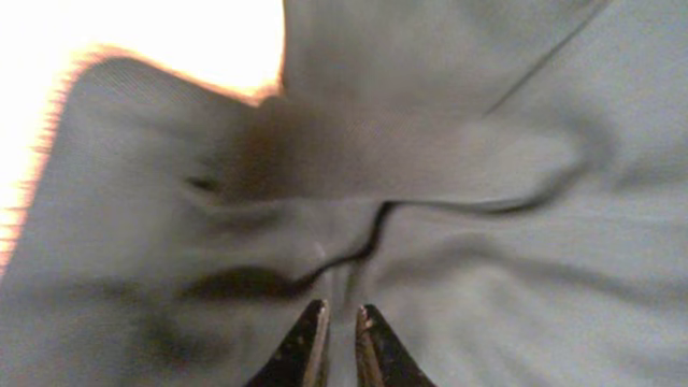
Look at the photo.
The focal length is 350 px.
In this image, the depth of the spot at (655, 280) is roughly 16.6 centimeters.
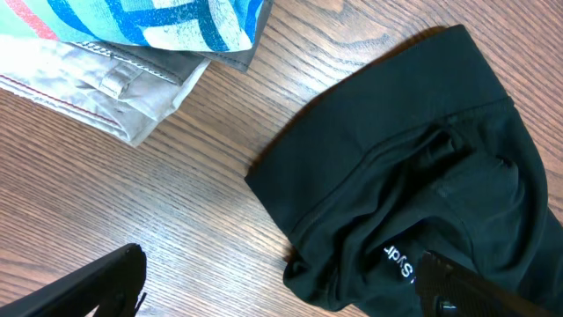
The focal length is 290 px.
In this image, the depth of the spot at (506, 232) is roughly 20.4 centimeters.
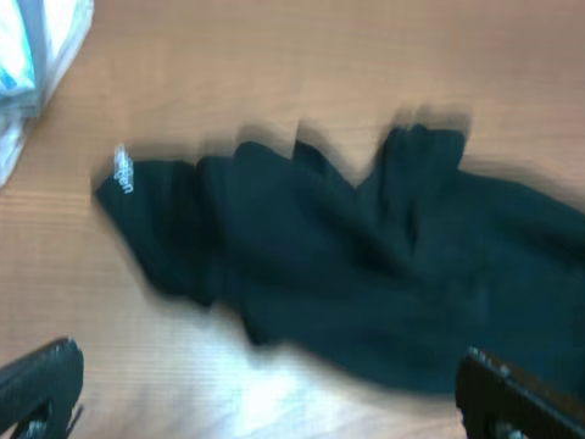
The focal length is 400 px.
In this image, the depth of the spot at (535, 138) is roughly 45.7 centimeters.
